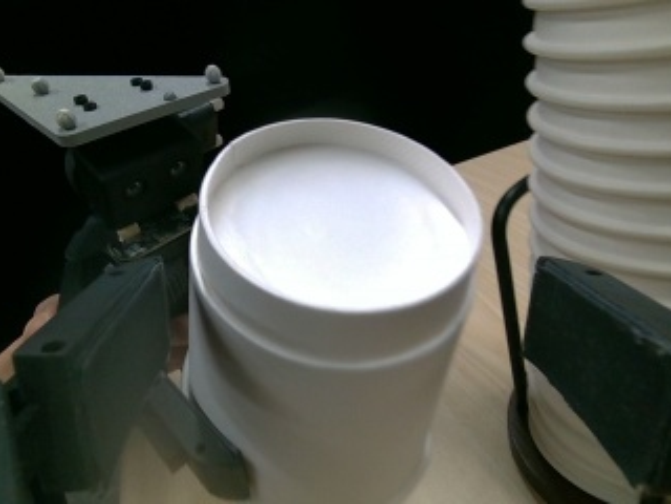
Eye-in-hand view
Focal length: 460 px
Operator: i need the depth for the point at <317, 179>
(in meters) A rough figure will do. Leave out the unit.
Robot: 0.10
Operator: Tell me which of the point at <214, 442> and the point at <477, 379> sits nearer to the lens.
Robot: point at <214, 442>
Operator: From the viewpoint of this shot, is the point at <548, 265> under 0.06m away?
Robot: no
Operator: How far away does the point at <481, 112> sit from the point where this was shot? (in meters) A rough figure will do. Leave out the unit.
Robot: 0.75
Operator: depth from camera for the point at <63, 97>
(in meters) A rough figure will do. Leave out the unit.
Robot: 0.15
